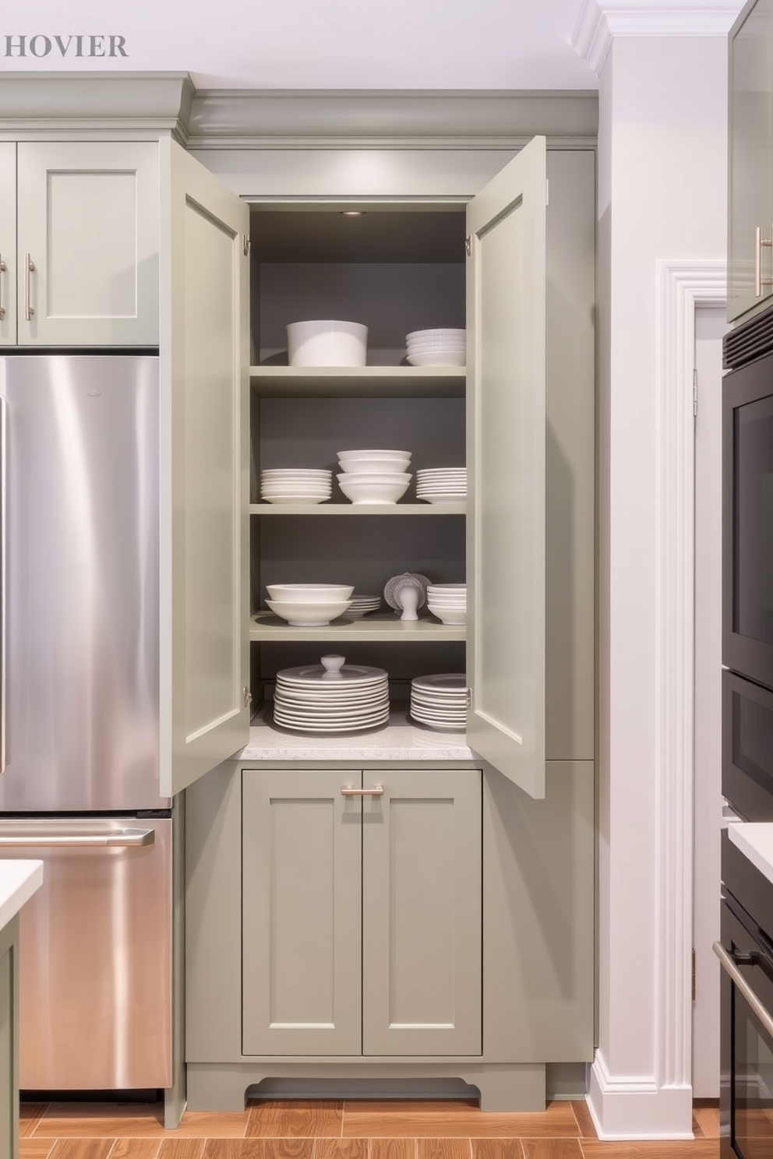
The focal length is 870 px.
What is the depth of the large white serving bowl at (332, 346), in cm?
230.5
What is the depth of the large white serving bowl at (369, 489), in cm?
231.6
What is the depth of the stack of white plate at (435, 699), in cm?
229.1
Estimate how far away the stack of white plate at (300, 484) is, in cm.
232.2
